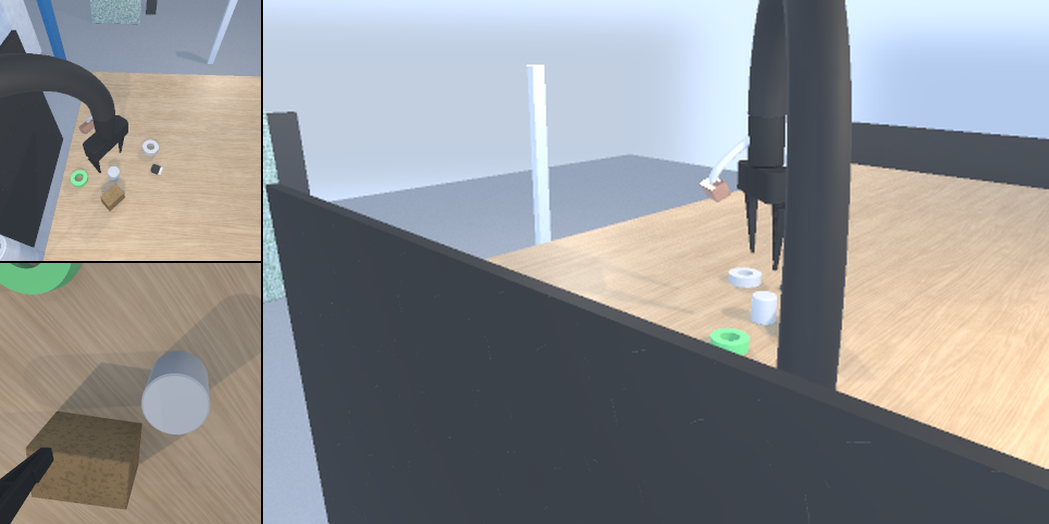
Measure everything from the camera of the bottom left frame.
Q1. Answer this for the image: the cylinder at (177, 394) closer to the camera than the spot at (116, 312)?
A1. Yep

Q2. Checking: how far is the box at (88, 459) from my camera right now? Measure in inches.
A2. Approximately 8.4 in

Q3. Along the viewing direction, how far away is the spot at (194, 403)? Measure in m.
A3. Approximately 0.188 m

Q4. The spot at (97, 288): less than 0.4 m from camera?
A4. Yep

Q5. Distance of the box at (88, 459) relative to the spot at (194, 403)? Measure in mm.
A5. Approximately 81 mm

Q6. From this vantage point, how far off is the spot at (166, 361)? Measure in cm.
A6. Approximately 20.9 cm

